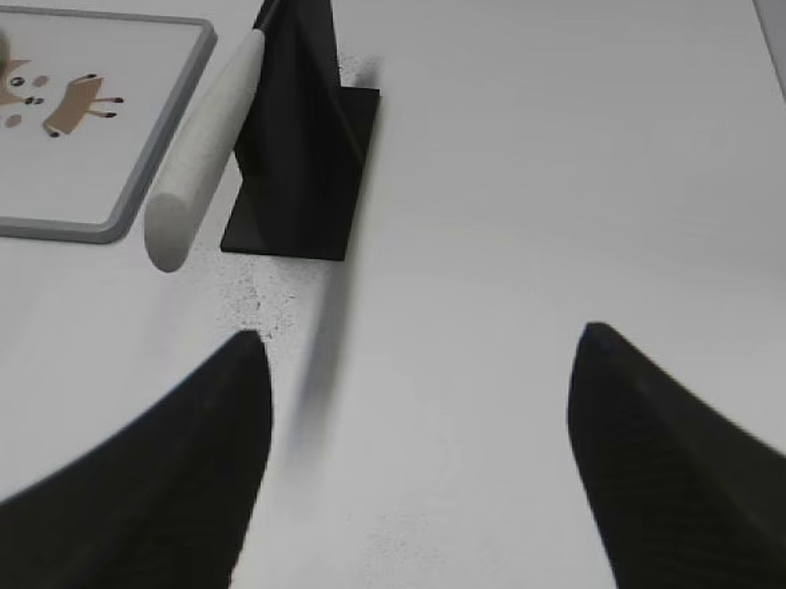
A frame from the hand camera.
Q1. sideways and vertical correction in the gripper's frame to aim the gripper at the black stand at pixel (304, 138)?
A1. left 2.6 in, then down 1.3 in

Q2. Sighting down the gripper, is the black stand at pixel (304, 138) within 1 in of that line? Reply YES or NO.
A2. NO

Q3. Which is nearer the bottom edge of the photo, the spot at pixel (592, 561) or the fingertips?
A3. the spot at pixel (592, 561)

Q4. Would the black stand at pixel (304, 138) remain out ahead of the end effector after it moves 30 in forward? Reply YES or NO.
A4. NO

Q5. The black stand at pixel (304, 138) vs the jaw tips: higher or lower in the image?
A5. higher

